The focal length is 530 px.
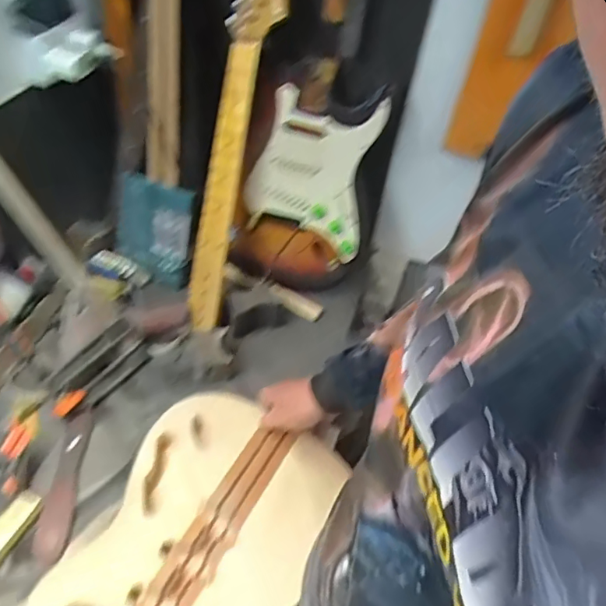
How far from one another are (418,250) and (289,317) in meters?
0.34

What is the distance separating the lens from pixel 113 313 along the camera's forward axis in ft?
2.89

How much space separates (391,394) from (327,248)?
2.172ft

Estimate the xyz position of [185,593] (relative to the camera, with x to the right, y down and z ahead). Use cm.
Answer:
(-14.2, 35.0, 62.9)

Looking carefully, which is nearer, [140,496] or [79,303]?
[140,496]

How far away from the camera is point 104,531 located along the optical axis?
659 mm

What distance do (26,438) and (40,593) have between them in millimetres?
205

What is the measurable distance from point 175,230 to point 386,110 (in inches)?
16.48

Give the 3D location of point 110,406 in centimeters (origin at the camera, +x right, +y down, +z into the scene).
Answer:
(-30.3, 16.3, 81.6)

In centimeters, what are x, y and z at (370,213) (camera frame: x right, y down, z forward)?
(12.7, -17.2, 103.9)

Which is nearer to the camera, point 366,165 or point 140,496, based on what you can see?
point 140,496

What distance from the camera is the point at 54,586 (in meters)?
0.59

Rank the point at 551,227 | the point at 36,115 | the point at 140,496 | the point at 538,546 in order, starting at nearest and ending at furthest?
the point at 538,546
the point at 551,227
the point at 140,496
the point at 36,115

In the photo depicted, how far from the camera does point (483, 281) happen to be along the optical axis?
0.947 feet

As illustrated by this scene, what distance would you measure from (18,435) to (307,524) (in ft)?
1.33

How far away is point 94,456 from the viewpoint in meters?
0.76

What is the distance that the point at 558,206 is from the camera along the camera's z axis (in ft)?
0.86

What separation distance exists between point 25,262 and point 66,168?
1.035 feet

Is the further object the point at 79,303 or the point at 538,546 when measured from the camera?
the point at 79,303

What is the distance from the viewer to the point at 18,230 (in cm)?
81.4

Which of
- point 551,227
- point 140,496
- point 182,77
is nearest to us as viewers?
point 551,227

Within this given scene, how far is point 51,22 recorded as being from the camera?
2.502ft

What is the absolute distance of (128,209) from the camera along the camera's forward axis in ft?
3.20
